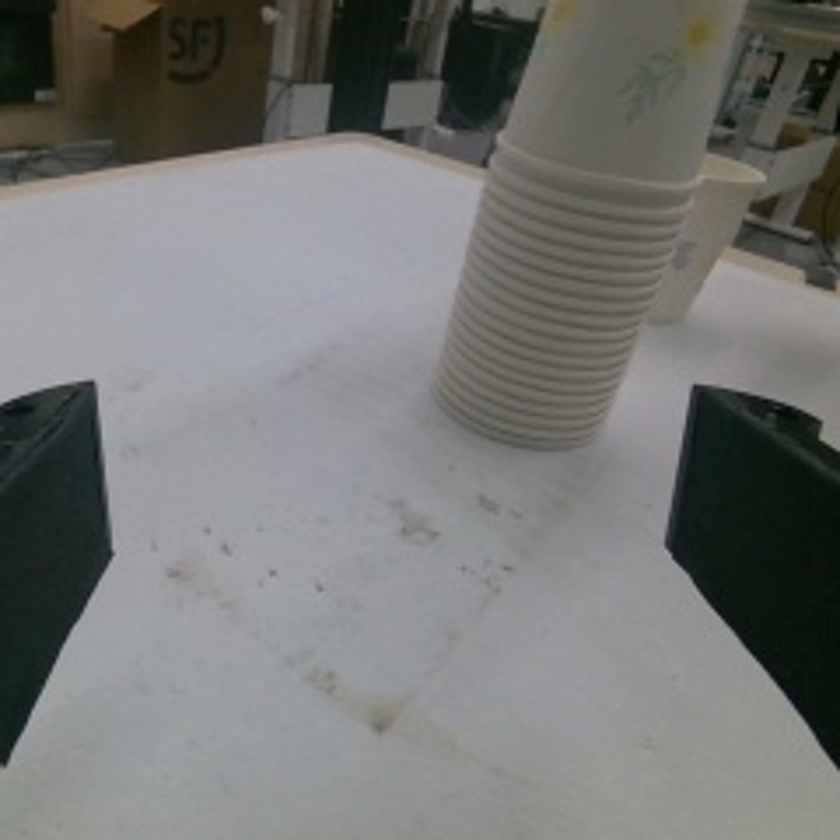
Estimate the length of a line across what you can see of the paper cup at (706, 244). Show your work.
Real span ≈ 8.8 cm
Edge pixels: (679, 320), (737, 162)
Apparent span = √((737 - 679)² + (320 - 162)²) = 168 px
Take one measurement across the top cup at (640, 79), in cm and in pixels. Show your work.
Real span ≈ 5.8 cm
Edge pixels: (533, 50), (716, 100)
Apparent span = √((716 - 533)² + (100 - 50)²) = 190 px
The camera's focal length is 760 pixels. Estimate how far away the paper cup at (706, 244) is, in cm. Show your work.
Depth = focal length · real span / apparent span = 760 · 8.8 / 168 = 39.8 cm
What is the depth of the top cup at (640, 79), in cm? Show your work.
Depth = focal length · real span / apparent span = 760 · 5.8 / 190 = 23.2 cm
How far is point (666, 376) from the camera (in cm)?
36.3
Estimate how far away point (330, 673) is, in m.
0.192
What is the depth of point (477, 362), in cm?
28.7
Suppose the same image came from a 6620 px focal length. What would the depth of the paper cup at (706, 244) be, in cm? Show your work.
Depth = focal length · real span / apparent span = 6620 · 8.8 / 168 = 346.8 cm
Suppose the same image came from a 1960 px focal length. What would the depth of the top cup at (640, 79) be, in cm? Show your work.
Depth = focal length · real span / apparent span = 1960 · 5.8 / 190 = 59.8 cm
